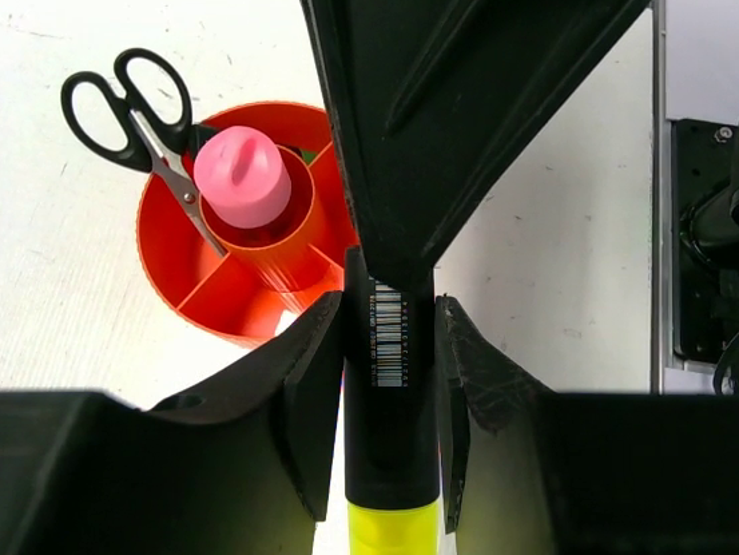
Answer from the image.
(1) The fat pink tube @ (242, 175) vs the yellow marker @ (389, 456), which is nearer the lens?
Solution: the yellow marker
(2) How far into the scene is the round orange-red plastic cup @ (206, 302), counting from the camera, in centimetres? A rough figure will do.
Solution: approx. 30 cm
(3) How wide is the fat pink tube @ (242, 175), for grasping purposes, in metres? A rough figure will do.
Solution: approx. 0.05 m
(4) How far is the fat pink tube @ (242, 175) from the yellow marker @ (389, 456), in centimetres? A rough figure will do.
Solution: approx. 15 cm
